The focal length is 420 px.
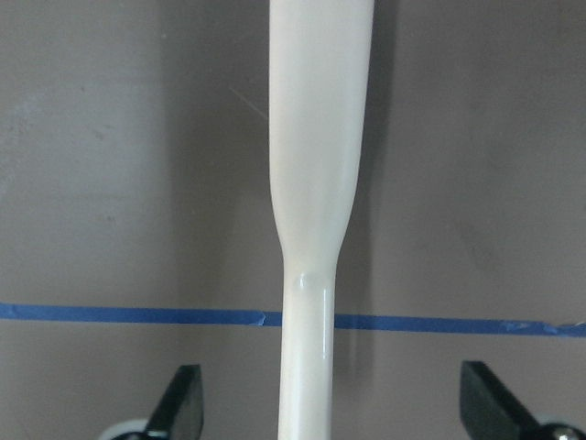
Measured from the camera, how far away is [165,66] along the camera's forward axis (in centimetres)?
25.4

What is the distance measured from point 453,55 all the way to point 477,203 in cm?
9.1

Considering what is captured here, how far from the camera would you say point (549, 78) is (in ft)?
0.831

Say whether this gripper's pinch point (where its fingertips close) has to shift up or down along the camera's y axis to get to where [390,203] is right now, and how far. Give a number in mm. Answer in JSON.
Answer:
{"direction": "up", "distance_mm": 69}

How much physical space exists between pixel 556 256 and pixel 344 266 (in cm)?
13.9

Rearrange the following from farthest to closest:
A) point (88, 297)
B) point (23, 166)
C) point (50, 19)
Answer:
1. point (88, 297)
2. point (23, 166)
3. point (50, 19)

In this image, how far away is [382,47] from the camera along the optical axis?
0.815 feet

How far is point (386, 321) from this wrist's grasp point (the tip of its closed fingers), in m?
0.135

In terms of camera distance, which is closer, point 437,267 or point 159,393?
point 437,267

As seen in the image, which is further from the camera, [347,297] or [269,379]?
[269,379]

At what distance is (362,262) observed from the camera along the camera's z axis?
0.906ft

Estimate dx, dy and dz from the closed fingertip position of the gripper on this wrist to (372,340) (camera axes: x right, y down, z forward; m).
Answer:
(0.040, 0.023, 0.128)

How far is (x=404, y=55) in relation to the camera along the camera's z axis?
25.0 cm

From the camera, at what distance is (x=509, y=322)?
29.0 cm

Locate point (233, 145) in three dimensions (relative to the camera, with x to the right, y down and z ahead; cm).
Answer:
(-3.9, -4.8, 26.7)

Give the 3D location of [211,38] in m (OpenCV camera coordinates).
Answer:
(-0.050, -0.108, 0.250)

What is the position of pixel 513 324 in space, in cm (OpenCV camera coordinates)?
(14.9, 7.0, 29.1)

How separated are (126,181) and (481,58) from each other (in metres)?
0.230

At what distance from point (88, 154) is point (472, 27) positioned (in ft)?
0.805

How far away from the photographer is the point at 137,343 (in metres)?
0.297

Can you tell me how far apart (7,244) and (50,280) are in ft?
0.118

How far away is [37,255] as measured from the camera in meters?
0.284

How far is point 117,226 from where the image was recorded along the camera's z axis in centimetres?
28.0

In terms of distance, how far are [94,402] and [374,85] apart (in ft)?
0.976

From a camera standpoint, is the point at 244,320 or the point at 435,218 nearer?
the point at 435,218

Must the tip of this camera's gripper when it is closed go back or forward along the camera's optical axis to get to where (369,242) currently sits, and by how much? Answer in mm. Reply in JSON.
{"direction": "forward", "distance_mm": 112}

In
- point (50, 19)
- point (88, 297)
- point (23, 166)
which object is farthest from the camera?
point (88, 297)
